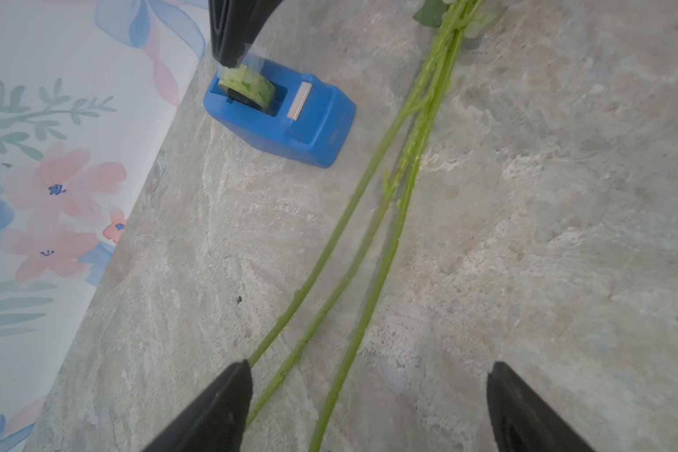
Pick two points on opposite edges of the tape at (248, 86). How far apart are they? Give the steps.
Real size ≈ 4.0 cm
Opposite edges: (221, 73), (274, 98)
Size in the image = sqrt((274 - 221)^2 + (98 - 73)^2) = 59 px
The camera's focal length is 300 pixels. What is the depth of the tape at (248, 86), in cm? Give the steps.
Distance from the camera = focal length * real size / size in the image = 300 * 4.0 / 59 = 20.3 cm
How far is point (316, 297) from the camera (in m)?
0.20
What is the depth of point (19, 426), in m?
0.34
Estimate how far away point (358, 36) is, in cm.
24.6
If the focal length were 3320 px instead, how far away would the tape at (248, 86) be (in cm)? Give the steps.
Distance from the camera = focal length * real size / size in the image = 3320 * 4.0 / 59 = 225.1 cm
